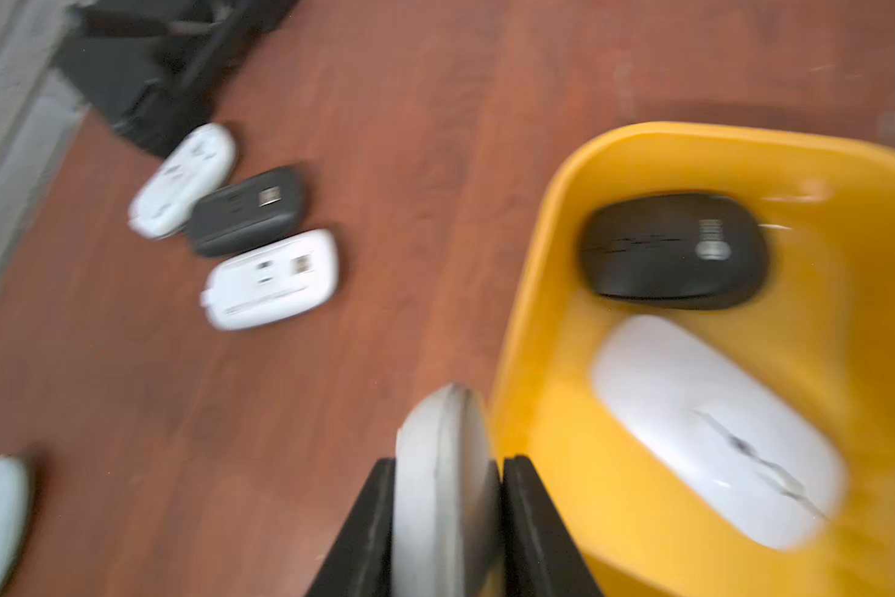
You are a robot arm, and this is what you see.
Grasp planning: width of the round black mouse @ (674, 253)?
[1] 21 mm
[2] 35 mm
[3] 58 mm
[3] 58 mm
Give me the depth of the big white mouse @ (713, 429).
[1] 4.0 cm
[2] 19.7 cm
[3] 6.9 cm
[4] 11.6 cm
[2] 19.7 cm
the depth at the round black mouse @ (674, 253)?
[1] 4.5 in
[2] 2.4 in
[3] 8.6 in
[3] 8.6 in
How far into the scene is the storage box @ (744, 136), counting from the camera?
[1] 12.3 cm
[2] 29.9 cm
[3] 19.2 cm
[3] 19.2 cm
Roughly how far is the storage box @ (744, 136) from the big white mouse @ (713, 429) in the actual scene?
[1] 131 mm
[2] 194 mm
[1] 131 mm
